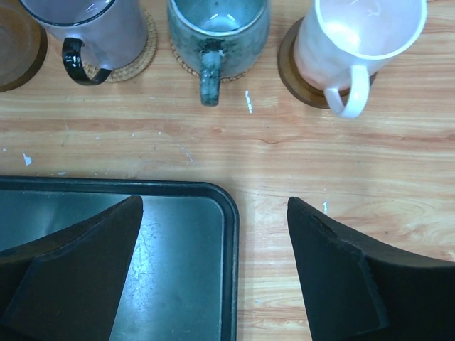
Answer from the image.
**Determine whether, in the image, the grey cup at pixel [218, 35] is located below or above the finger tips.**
Above

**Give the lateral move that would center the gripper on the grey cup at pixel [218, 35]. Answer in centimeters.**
Right: 0.1 cm

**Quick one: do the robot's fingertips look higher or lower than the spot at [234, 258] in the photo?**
Higher

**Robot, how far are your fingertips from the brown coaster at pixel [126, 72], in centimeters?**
22.3 cm

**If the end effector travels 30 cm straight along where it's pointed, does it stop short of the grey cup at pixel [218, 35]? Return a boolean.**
False

